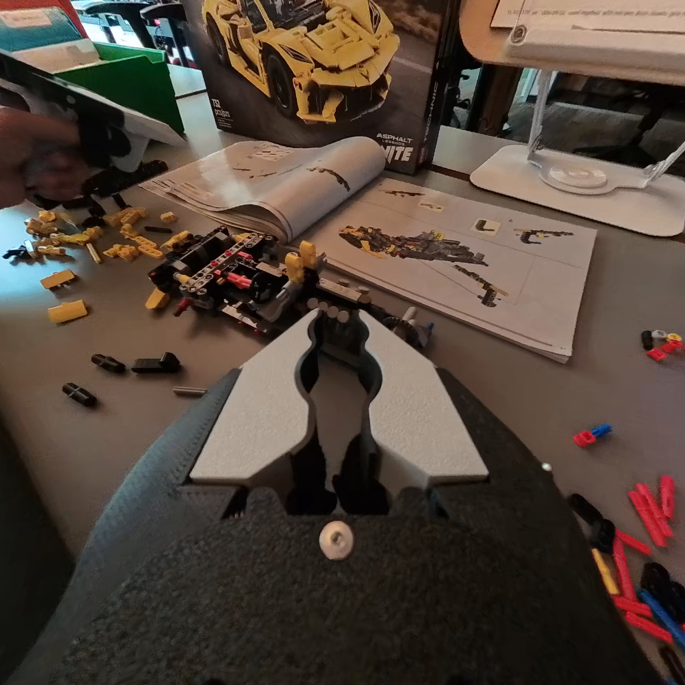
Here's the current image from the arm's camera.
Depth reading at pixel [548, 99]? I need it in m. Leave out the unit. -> 2.722
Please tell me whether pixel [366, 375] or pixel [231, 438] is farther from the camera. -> pixel [366, 375]
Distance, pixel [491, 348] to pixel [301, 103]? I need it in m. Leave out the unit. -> 0.425
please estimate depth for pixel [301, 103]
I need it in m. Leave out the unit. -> 0.405
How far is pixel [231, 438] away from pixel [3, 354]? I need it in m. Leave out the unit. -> 0.273
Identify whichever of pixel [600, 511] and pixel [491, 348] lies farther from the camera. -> pixel [491, 348]
